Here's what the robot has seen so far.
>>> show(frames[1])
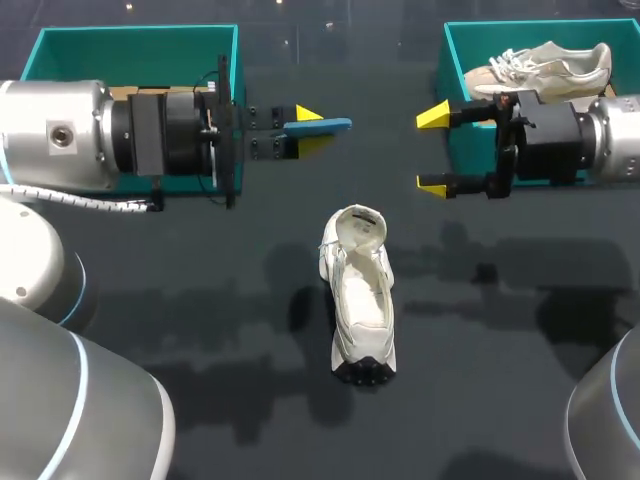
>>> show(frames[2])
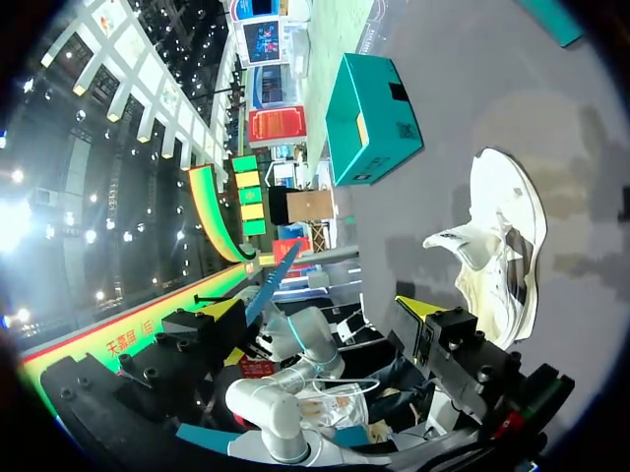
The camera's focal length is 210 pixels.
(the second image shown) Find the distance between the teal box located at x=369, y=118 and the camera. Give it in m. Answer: 0.39 meters
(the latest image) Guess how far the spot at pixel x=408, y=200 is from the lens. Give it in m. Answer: 0.52 meters
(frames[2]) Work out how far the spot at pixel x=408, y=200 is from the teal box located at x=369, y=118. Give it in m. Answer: 0.24 meters
